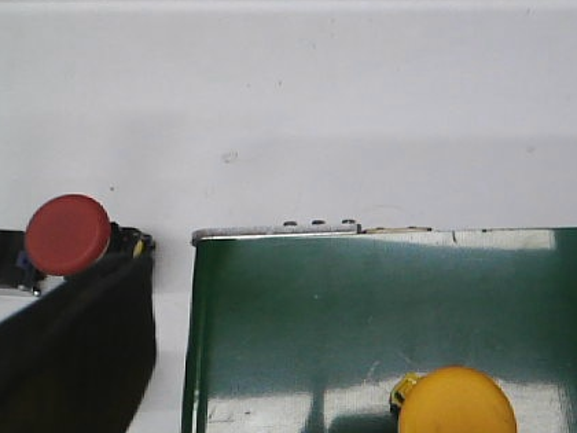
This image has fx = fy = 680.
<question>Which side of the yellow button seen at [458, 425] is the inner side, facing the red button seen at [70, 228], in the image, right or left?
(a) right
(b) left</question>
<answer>b</answer>
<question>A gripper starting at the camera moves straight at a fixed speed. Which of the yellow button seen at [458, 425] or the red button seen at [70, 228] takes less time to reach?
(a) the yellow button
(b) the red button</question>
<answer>a</answer>
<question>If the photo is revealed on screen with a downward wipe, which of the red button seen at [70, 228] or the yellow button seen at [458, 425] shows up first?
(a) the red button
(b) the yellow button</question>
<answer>a</answer>
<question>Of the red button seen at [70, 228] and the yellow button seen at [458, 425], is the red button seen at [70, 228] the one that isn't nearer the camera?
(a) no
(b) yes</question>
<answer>b</answer>
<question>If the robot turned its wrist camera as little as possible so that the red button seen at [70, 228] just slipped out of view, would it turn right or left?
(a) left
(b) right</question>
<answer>b</answer>
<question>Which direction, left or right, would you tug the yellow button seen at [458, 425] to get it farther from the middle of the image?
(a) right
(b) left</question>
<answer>a</answer>
